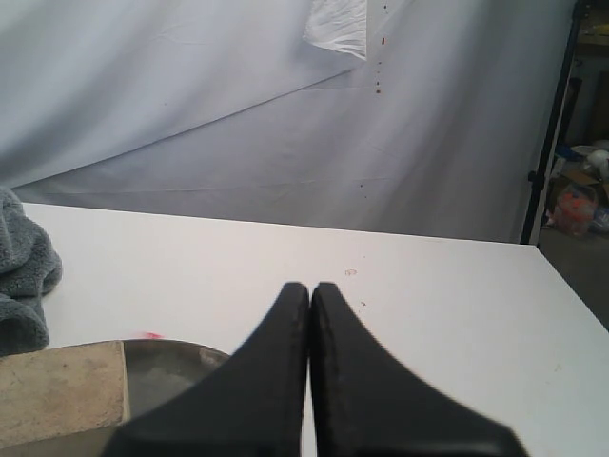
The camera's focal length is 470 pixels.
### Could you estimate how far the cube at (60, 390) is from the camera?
279mm, roughly.

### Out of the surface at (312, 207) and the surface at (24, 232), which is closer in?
The surface at (24, 232) is in front.

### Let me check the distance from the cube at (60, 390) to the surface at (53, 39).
Around 1088mm.

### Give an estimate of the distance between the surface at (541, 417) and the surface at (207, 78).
Best guess: 1022mm.

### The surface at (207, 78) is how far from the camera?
About 1172mm from the camera.

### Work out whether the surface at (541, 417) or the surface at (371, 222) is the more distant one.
It would be the surface at (371, 222).

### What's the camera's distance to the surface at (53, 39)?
Looks like 1127mm.

